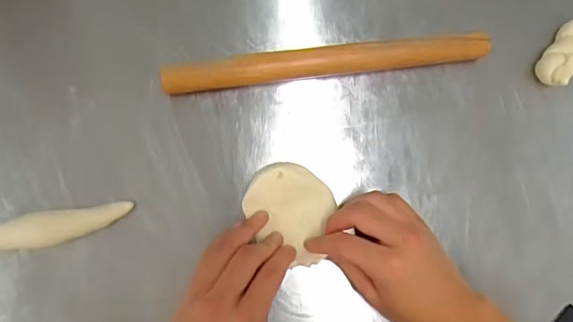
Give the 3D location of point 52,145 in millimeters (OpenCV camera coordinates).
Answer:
(-201, -13, 421)

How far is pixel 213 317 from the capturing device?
34.5 centimetres

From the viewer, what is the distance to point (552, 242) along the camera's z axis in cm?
45.3

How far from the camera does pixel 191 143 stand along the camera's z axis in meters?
0.43

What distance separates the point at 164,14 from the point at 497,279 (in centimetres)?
39.9

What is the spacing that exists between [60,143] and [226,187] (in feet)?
0.48

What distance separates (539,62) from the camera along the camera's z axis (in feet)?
1.46

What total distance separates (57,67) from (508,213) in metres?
0.44

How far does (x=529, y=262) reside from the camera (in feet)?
1.47

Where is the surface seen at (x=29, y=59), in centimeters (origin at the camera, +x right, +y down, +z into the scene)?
(-22.2, -8.8, 42.7)

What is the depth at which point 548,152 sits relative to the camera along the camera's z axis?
44.7 centimetres

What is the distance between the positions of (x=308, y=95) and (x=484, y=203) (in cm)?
20.1

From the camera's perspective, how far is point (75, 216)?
0.40 metres

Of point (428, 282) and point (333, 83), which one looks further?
point (333, 83)

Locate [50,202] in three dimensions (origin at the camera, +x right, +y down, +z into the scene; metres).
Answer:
(-0.201, 0.035, 0.418)

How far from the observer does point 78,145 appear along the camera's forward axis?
1.384ft

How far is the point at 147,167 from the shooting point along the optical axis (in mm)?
423

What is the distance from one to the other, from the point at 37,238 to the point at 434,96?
0.37 metres

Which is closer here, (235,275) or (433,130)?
(235,275)

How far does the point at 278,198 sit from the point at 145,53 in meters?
0.17

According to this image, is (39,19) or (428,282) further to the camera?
(39,19)
